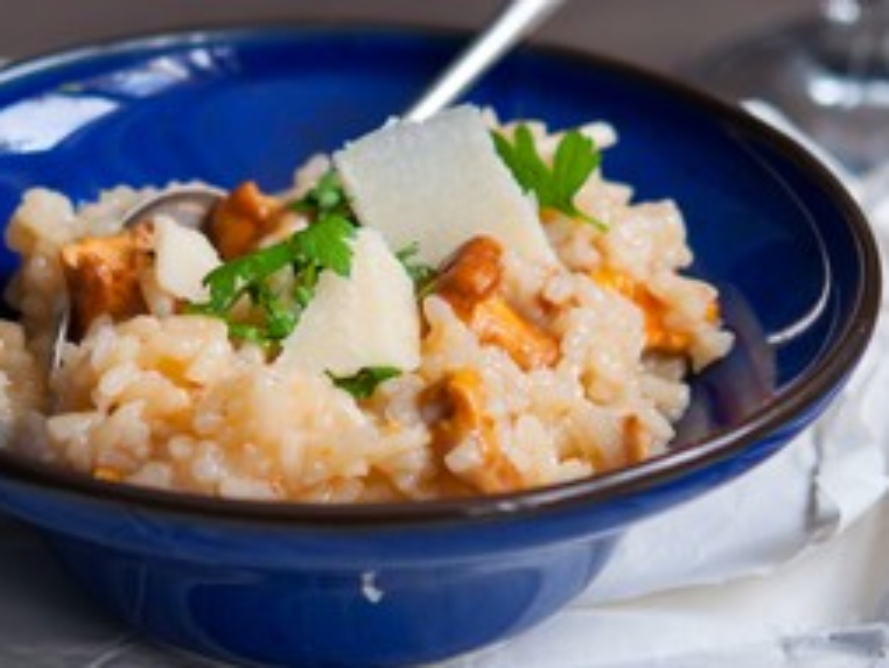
- distance from camera to the green herb garnish at pixel (278, 281): 666 millimetres
